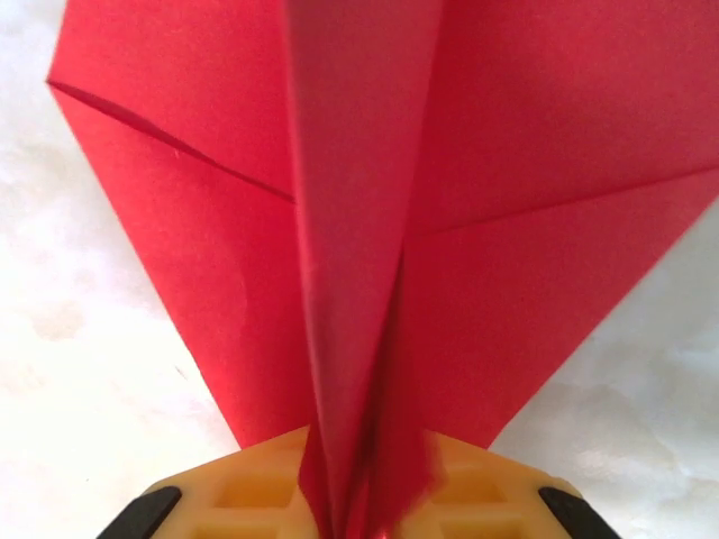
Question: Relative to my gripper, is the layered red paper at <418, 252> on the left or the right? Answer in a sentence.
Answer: Horizontally, the layered red paper at <418, 252> is offset from the gripper to the right.

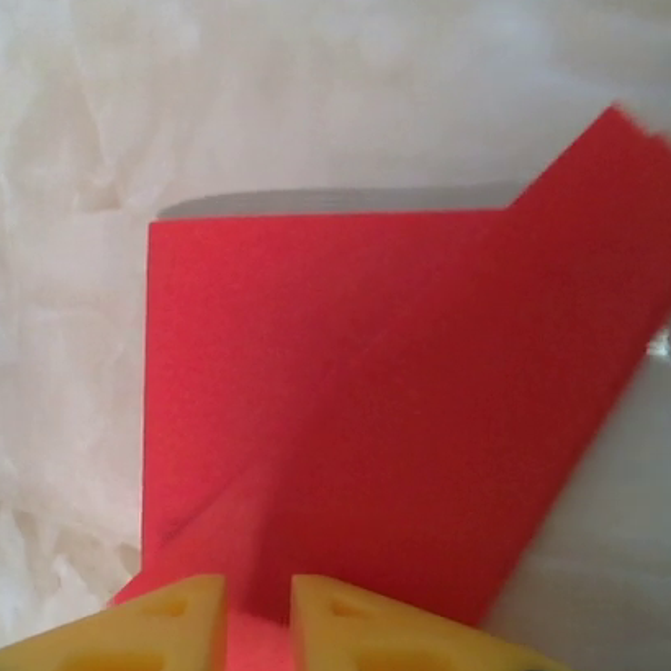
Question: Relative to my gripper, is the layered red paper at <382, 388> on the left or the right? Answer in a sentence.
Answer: Horizontally, the layered red paper at <382, 388> is offset from the gripper to the right.

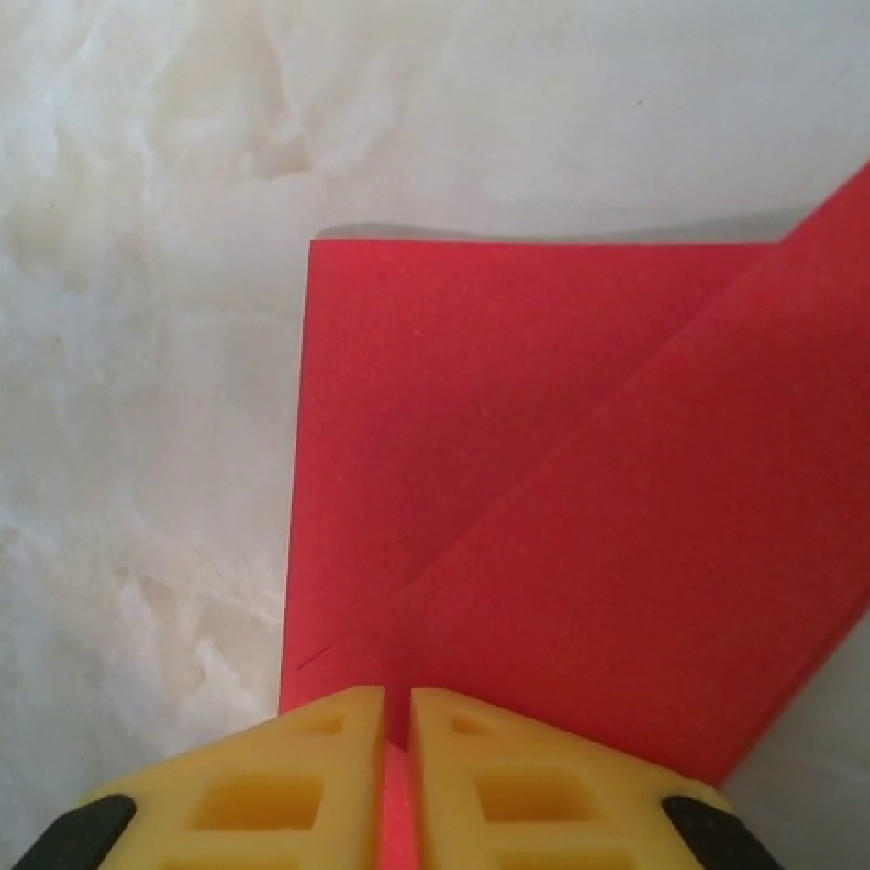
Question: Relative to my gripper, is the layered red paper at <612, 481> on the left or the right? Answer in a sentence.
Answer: Horizontally, the layered red paper at <612, 481> is offset from the gripper to the right.

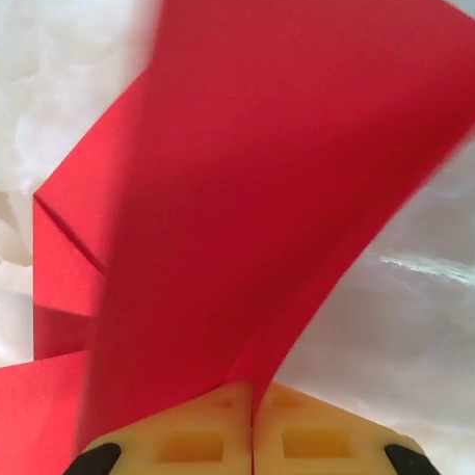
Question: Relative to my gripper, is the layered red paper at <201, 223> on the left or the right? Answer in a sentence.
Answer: Horizontally, the layered red paper at <201, 223> is offset from the gripper to the left.

